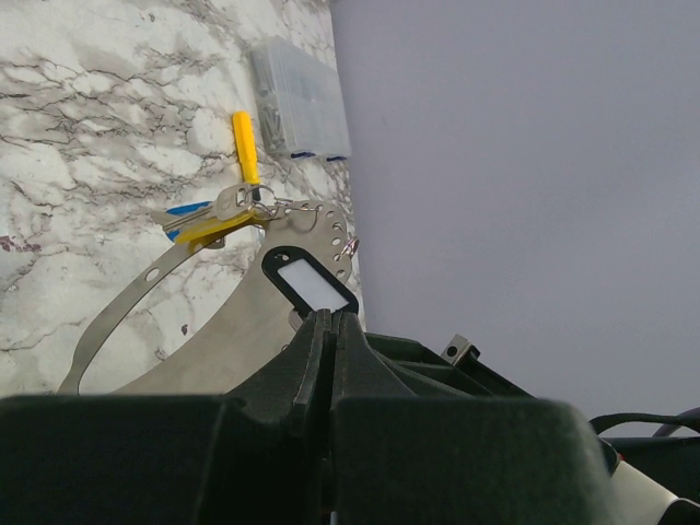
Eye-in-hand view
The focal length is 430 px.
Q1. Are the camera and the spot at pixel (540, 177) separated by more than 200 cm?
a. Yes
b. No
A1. b

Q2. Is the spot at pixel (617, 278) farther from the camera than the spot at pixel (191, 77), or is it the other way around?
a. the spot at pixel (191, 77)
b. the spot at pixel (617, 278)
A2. b

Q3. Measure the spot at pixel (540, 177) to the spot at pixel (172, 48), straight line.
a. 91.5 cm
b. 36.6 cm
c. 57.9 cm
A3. c

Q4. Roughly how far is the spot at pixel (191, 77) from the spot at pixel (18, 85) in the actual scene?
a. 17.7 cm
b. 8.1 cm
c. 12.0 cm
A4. a

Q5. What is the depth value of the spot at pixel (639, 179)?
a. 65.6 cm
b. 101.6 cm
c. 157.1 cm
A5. a

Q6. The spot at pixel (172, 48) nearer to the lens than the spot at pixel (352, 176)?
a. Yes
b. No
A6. a

